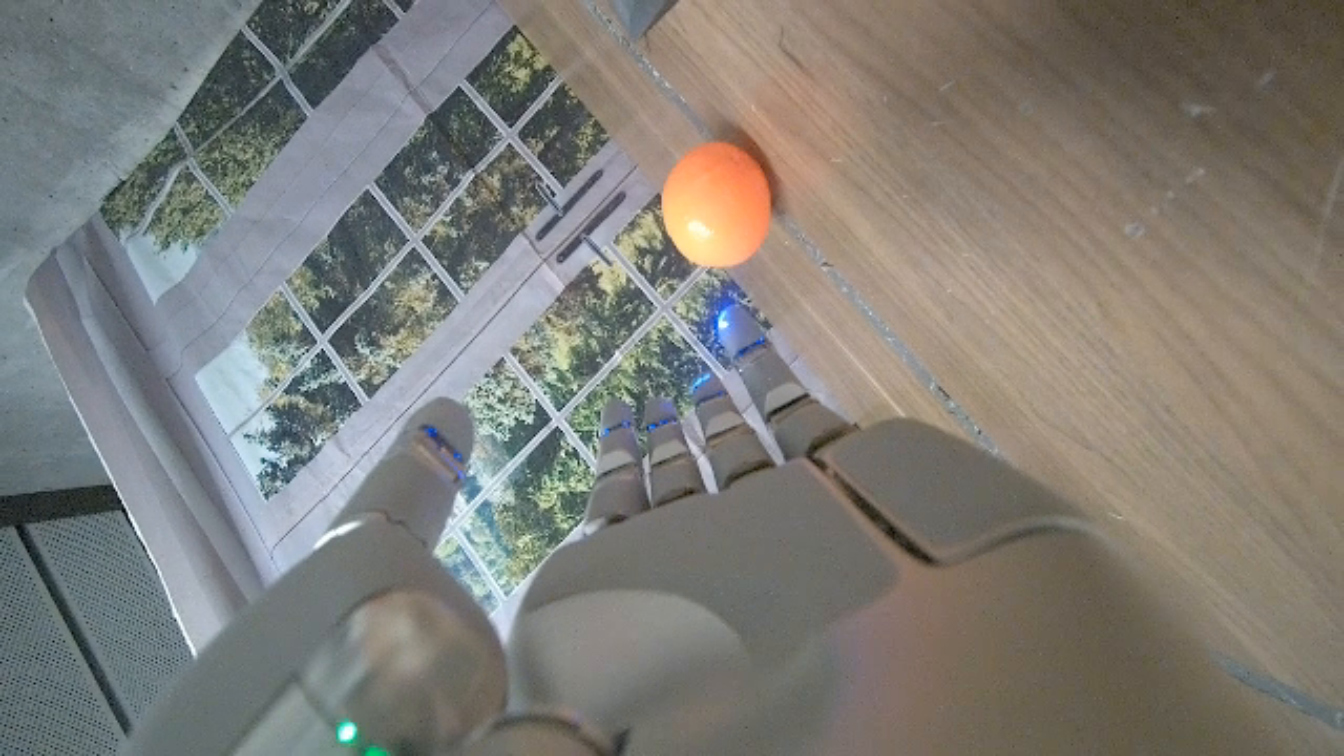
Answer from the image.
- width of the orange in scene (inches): 3
